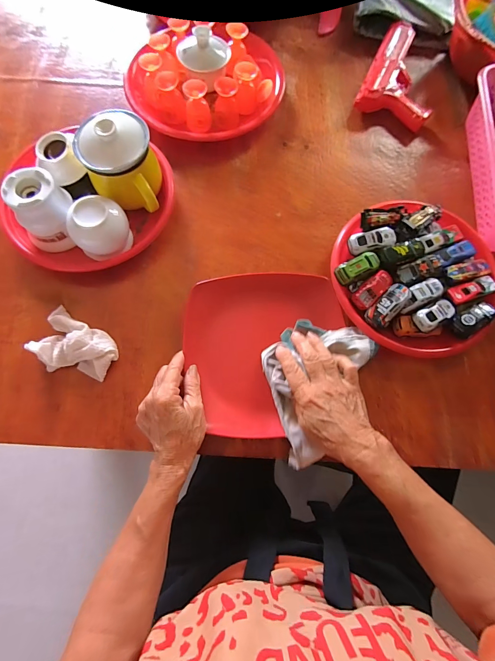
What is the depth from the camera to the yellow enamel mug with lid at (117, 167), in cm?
42.6
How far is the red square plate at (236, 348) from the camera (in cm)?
40.5
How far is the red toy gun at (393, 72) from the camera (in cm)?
54.2
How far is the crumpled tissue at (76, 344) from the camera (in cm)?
39.4
